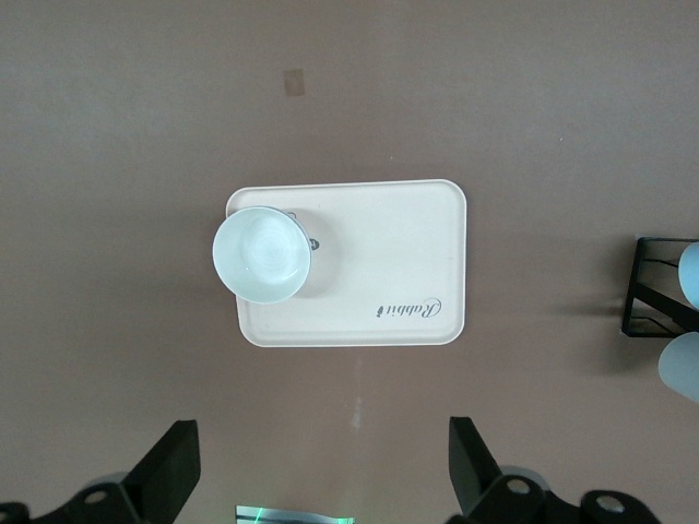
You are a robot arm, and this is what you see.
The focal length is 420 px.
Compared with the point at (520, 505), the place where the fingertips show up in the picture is higher.
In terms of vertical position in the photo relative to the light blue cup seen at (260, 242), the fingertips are further down.
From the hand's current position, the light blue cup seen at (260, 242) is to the left.
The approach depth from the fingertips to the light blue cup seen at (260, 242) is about 38.8 centimeters.
